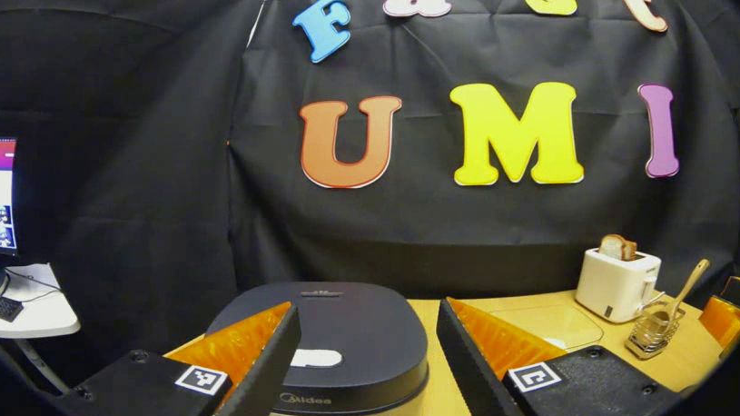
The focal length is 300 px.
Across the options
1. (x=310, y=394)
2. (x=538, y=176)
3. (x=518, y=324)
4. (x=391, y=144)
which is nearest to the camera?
(x=310, y=394)

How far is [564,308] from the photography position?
20.67 inches

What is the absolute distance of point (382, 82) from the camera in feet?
2.532

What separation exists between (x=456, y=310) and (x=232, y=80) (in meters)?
1.086

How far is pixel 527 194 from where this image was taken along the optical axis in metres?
0.627

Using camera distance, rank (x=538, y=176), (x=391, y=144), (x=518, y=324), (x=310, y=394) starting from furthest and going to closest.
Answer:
(x=391, y=144) → (x=538, y=176) → (x=518, y=324) → (x=310, y=394)

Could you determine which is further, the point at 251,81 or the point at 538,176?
the point at 251,81

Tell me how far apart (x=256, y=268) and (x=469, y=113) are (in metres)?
0.842

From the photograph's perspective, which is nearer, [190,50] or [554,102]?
[554,102]

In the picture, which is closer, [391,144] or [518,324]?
[518,324]

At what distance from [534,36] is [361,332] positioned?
860 mm

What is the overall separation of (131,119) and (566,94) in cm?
120.3

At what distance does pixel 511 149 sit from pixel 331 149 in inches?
19.37

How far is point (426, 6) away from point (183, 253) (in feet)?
3.845

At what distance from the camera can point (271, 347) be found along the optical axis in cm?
10.3

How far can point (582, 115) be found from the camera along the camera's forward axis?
0.537m

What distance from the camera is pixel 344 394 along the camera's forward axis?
16.0 cm

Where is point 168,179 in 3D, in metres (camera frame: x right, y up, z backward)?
(-0.612, 0.084, -0.716)

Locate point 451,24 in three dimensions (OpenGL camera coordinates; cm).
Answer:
(24.1, 60.2, -65.8)

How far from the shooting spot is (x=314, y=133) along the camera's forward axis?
830 mm

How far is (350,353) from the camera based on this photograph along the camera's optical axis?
0.202m

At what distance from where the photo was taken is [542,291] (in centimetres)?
65.1

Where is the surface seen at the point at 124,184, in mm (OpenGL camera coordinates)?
(-703, 55, -601)
